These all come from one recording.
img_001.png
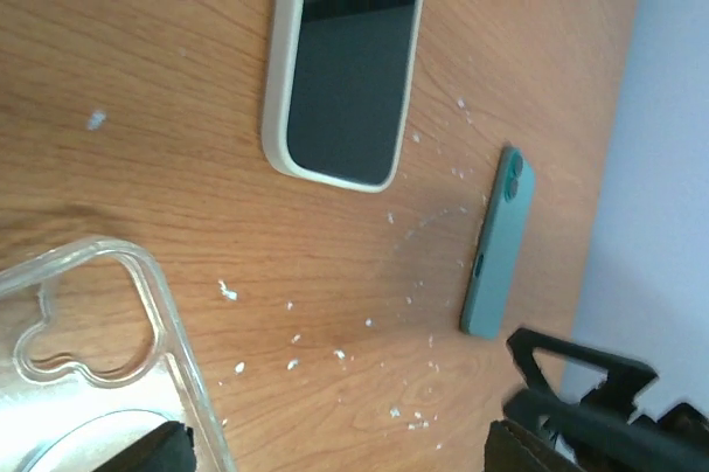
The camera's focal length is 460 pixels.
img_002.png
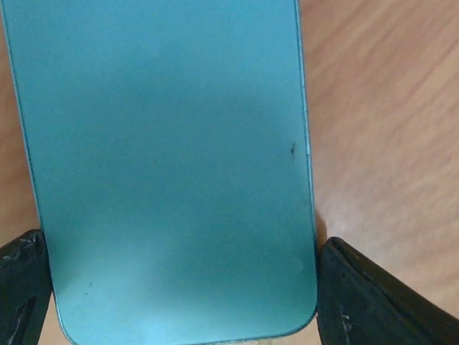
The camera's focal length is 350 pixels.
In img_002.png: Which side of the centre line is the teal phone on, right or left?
Left.

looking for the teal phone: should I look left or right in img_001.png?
Right.

